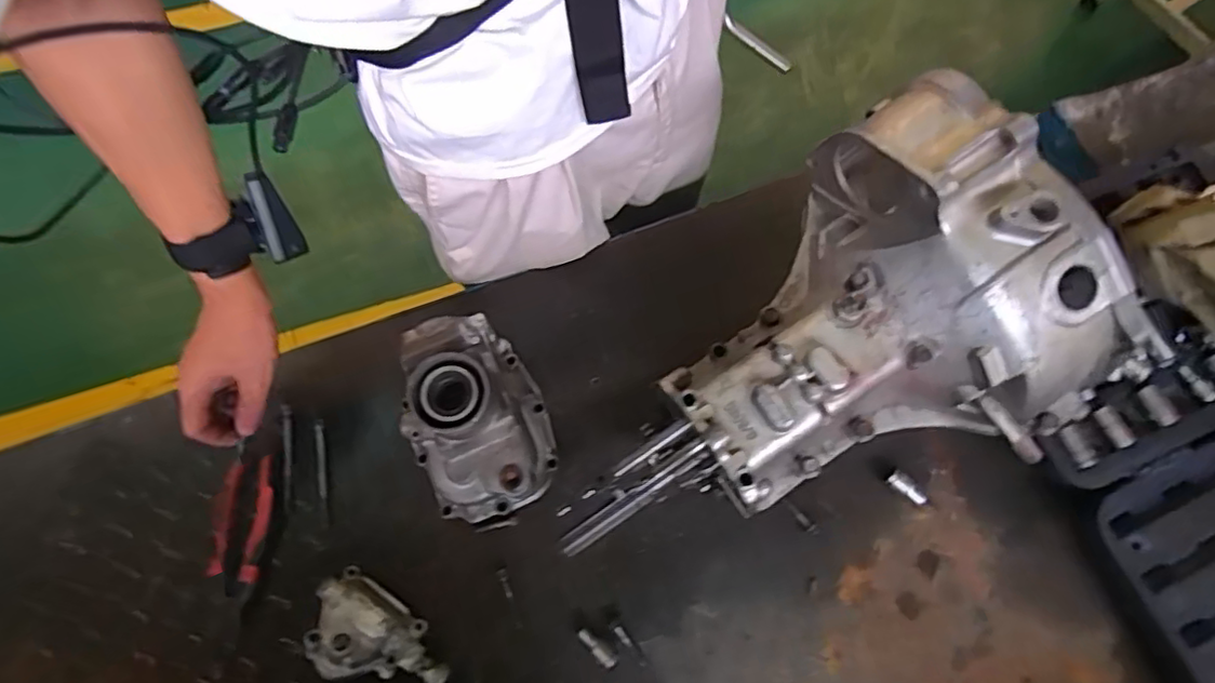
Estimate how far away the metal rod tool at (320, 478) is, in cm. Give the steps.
Opposite edges: (318, 419), (326, 525)
Actual size across the line of sight ≈ 10.2 cm
Size in the image = √((326 - 318)² + (525 - 419)²) = 106 px
Focal length ≈ 620 px
Distance = focal length · actual size / size in the image = 620 · 10.2 / 106 = 59.7 cm
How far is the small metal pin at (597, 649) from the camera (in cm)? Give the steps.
Opposite edges: (581, 628), (613, 668)
Actual size across the line of sight ≈ 4.6 cm
Size in the image = √((613 - 581)² + (668 - 628)²) = 51 px
Distance = focal length · actual size / size in the image = 620 · 4.6 / 51 = 55.9 cm
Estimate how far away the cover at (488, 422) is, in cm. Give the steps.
Opposite edges: (411, 329), (511, 524)
Actual size across the line of sight ≈ 19.6 cm
Size in the image = √((511 - 411)² + (524 - 329)²) = 219 px
Distance = focal length · actual size / size in the image = 620 · 19.6 / 219 = 55.5 cm
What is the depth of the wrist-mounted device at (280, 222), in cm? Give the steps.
Opposite edges: (249, 172), (293, 259)
Actual size across the line of sight ≈ 7.8 cm
Size in the image = √((293 - 249)² + (259 - 172)²) = 97 px
Distance = focal length · actual size / size in the image = 620 · 7.8 / 97 = 49.9 cm
